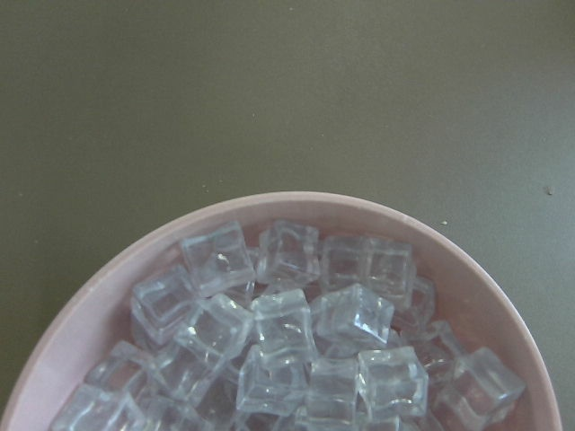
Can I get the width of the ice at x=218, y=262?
Roughly 2.5 cm.
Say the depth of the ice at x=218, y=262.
About 17.2 cm.
